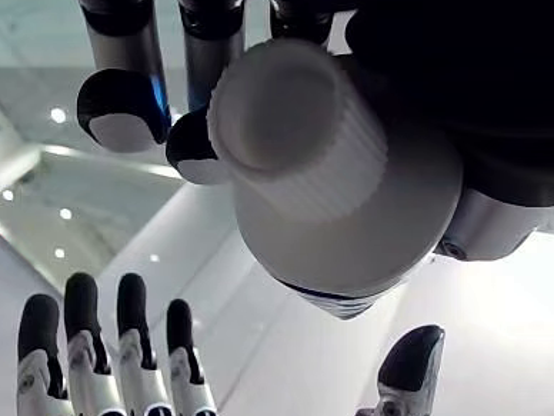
1. Compare the depth of point (469, 213) and point (56, 409); which is closer to the camera?
point (469, 213)
2. Measure the straight-line distance from point (469, 213) to point (314, 242). Report lengths in cm.
2.9
3. How far is point (339, 233) from me, looking through this camera in cm?
8.1
